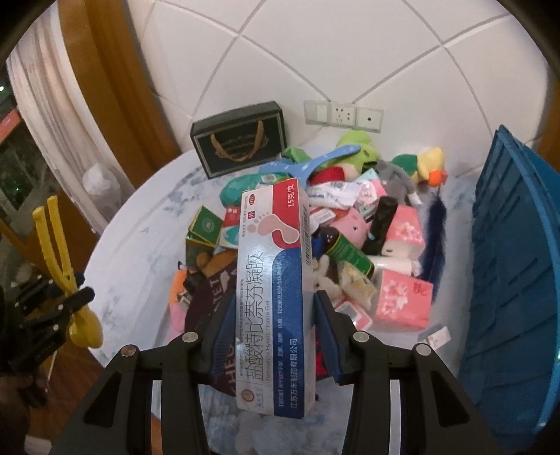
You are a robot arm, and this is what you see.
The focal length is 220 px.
Operator: Given the surface at x=103, y=324 and the surface at x=201, y=171, return the one farther from the camera.
Robot: The surface at x=201, y=171
Operator: Distance of the surface at x=393, y=136 from the lens, in inches?
Robot: About 22.4 inches
Operator: Depth reading at the surface at x=265, y=182, in inches?
Robot: About 17.2 inches
Operator: Could you estimate how far the surface at x=186, y=261 is from the camera, in inches?
Robot: About 15.6 inches
Operator: Of the two, the surface at x=299, y=316 and the surface at x=208, y=296, which one is farther back?
Robot: The surface at x=208, y=296
Operator: I need the actual distance from the surface at x=186, y=261 to the surface at x=393, y=136, not the on-screen one. Measure in inches.
Robot: About 27.3 inches
